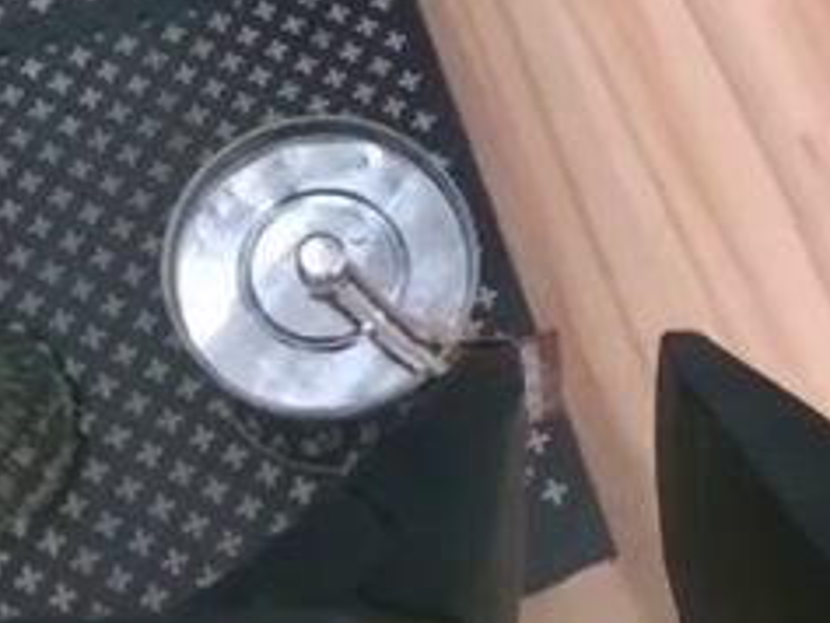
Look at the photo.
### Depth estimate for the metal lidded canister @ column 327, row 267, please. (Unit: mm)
270 mm

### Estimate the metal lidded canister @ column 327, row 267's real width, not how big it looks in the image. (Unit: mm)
74 mm

